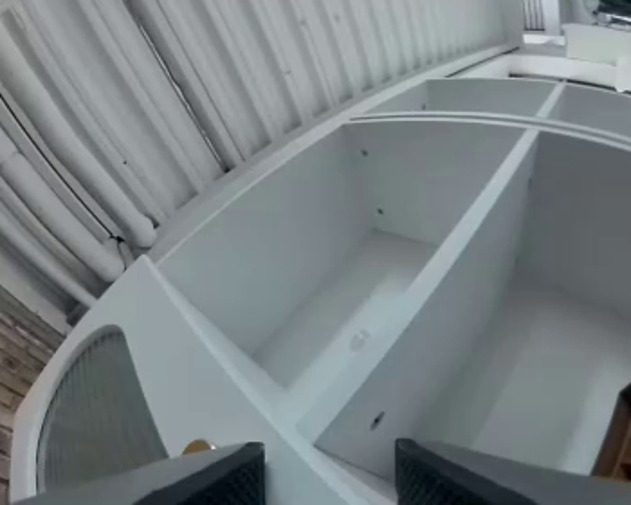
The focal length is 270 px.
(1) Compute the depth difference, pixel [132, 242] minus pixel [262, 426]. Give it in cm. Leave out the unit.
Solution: 72
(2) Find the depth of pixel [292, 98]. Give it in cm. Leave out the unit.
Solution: 150
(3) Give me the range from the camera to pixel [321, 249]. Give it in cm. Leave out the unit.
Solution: 52
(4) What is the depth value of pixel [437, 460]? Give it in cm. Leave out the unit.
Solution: 6
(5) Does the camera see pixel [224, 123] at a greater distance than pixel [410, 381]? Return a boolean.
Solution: true
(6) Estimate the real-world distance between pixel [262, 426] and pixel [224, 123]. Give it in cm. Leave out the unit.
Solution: 146
